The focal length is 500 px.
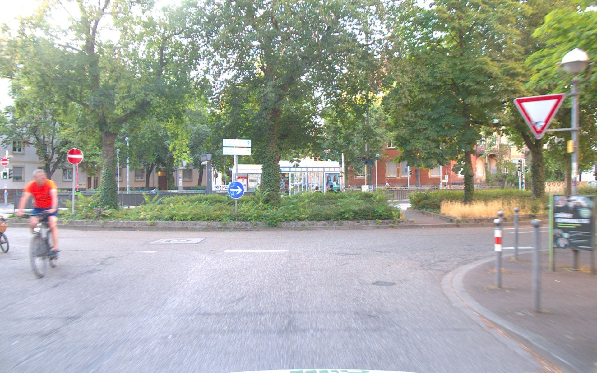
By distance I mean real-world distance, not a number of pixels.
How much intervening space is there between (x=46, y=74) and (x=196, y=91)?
596cm

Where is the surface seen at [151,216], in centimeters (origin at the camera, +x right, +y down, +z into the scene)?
(-551, 116, 1829)

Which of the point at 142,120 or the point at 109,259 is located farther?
the point at 142,120

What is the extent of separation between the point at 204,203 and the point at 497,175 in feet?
184

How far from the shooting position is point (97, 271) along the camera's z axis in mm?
8980

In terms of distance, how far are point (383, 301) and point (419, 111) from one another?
14773 millimetres

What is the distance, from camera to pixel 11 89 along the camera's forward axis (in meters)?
53.1

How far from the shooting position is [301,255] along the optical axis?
417 inches

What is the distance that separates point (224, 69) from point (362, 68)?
656 cm

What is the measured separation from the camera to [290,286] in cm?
738

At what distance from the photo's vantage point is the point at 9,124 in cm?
4715

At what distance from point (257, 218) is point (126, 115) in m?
7.55

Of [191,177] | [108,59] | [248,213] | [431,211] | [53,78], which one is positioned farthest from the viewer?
[191,177]

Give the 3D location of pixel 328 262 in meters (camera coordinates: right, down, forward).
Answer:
(0.48, 1.45, 9.69)

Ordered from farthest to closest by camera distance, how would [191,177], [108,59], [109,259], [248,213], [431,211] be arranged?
1. [191,177]
2. [431,211]
3. [248,213]
4. [108,59]
5. [109,259]

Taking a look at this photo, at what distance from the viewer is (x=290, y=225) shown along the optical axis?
1742 cm

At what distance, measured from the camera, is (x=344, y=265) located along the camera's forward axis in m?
9.22

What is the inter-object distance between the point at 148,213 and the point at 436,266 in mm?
12179

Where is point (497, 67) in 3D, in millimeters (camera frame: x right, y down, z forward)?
(7124, -4065, 18431)

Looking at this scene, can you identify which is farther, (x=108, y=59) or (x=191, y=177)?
(x=191, y=177)

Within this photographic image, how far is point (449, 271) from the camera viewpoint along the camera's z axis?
28.8 ft

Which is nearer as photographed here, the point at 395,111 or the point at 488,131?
the point at 395,111

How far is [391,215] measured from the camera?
1812 centimetres
